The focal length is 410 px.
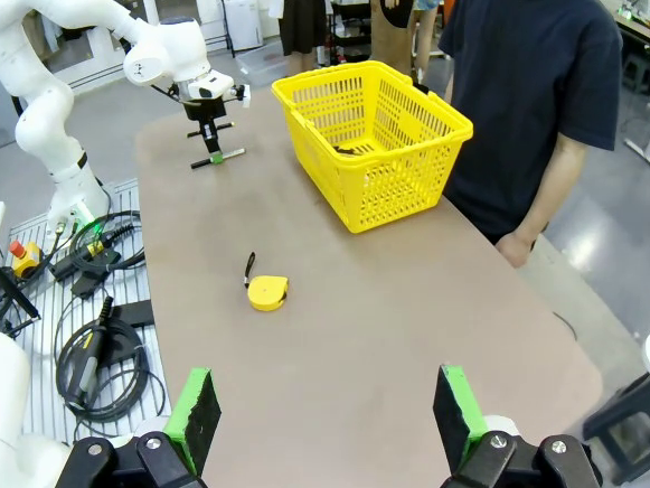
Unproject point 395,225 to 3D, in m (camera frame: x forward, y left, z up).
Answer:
(0.752, -0.131, 0.035)

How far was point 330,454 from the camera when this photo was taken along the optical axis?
1.543 feet

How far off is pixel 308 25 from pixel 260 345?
7.068 feet

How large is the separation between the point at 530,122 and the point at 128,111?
3.40 meters

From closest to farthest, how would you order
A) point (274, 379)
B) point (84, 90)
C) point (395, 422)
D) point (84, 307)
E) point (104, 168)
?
1. point (395, 422)
2. point (274, 379)
3. point (84, 307)
4. point (104, 168)
5. point (84, 90)

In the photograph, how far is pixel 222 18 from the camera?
376.2 centimetres

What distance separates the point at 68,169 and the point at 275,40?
3.61 metres

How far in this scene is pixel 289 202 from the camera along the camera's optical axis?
0.81 meters

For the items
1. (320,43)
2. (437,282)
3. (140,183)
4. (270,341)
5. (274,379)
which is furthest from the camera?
(320,43)

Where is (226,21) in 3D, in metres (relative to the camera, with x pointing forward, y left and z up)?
(3.474, 0.951, 2.161)

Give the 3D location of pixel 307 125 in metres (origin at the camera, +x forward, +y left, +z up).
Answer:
(0.662, 0.030, 0.197)

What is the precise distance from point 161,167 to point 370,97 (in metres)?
0.53

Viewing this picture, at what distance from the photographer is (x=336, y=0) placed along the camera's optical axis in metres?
2.61

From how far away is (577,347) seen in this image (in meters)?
0.54

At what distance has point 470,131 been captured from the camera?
621mm

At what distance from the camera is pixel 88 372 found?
2.174 feet

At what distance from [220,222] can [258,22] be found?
140.85 inches

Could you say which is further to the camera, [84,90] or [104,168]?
[84,90]

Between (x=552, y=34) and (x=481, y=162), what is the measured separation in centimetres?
34.6

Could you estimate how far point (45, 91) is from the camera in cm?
75.6

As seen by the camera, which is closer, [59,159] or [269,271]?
[269,271]

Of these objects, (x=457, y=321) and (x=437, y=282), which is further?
(x=437, y=282)

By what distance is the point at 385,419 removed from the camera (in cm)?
50.1
